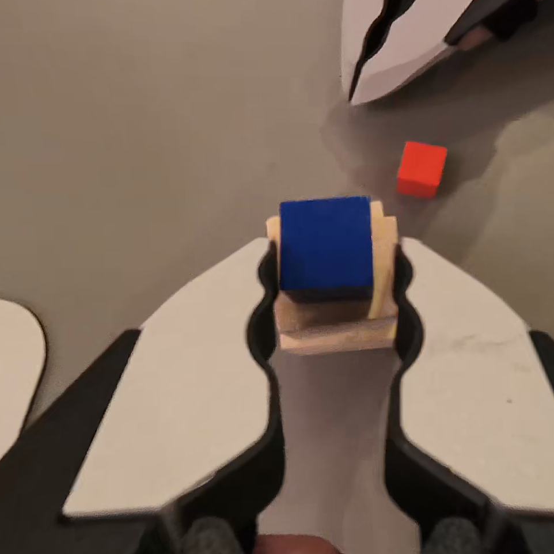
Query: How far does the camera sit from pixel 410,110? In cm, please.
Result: 24.8 cm
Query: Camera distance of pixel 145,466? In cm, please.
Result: 7.0 cm
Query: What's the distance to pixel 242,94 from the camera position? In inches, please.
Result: 10.7 in
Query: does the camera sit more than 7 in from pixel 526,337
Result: no
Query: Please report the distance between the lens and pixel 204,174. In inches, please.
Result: 10.4 in
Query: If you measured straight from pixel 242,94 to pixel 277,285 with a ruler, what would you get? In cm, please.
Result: 18.0 cm
